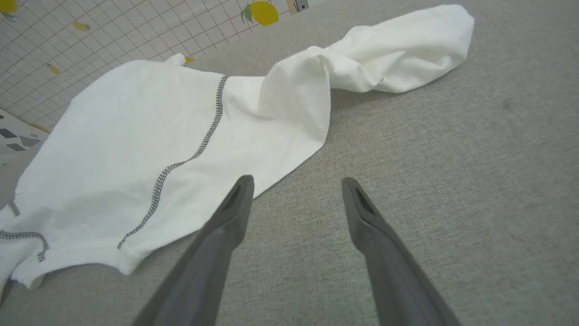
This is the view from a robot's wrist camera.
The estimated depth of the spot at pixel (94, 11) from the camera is 66.9cm.
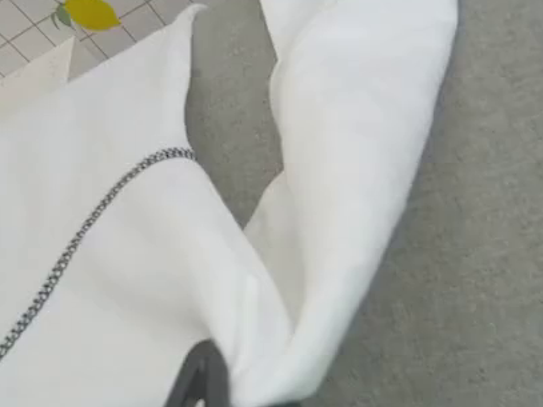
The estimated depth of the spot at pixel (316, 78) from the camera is 20.4cm.
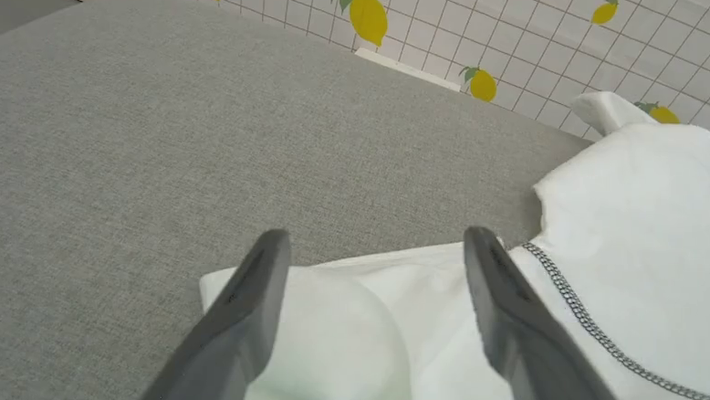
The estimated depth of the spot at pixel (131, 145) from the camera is 24.6cm.
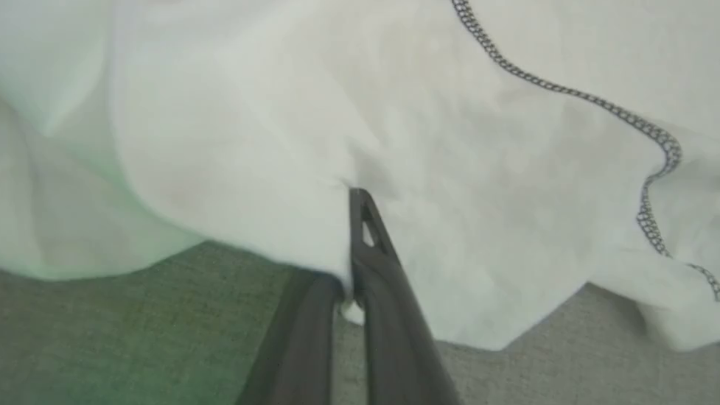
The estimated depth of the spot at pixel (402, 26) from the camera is 13.7cm.
